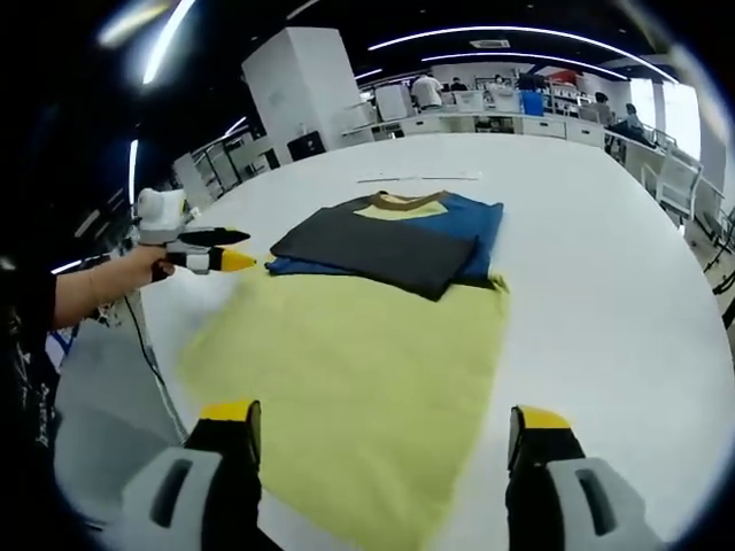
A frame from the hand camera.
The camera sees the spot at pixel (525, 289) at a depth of 7.6 inches.
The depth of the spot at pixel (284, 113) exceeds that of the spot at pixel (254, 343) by 78.4 inches.
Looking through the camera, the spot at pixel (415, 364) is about 6.8 inches away.
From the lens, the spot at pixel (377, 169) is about 23.3 inches away.
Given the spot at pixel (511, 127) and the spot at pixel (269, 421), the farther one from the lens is the spot at pixel (511, 127).
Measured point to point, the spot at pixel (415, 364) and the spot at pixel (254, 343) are 6.8 inches apart.
